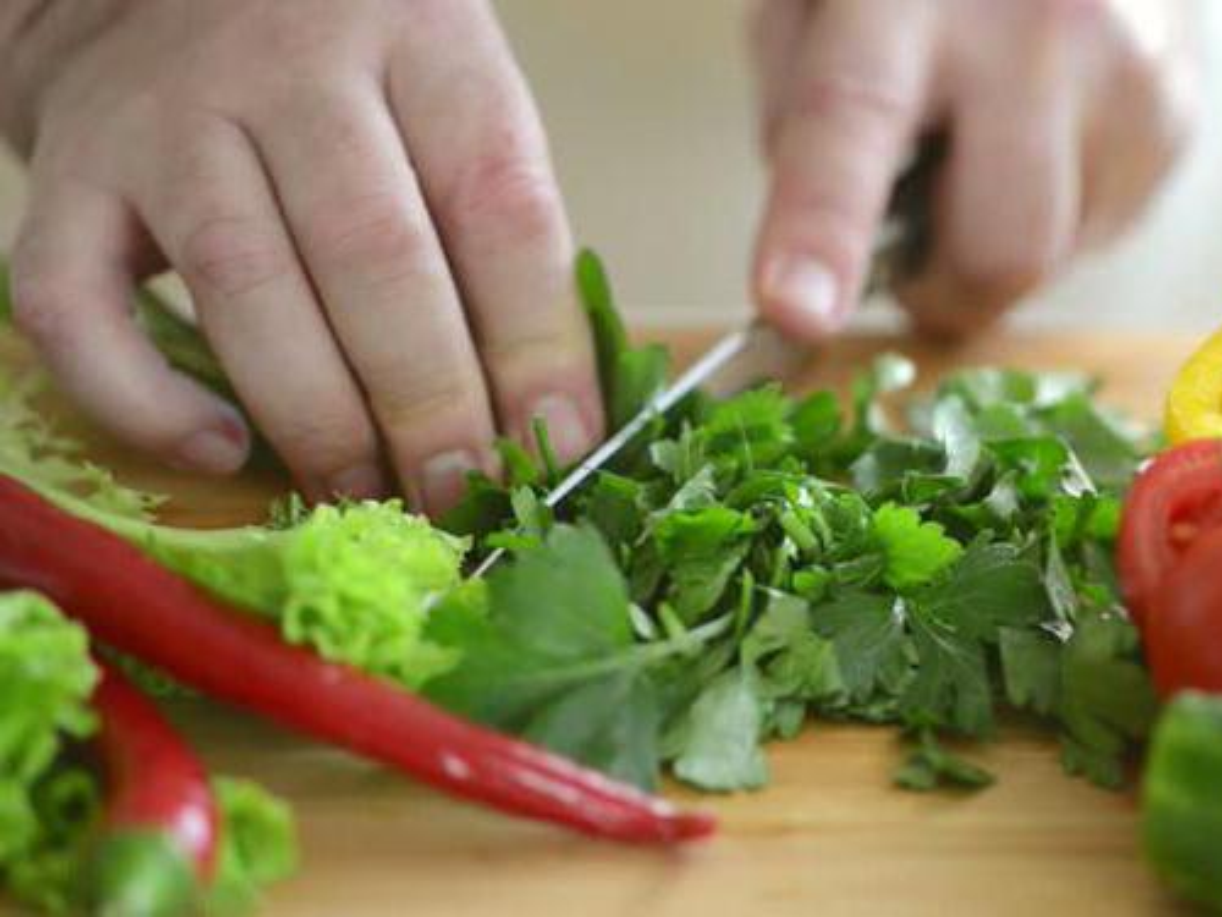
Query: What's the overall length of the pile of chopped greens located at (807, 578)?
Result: ~12.0 cm.
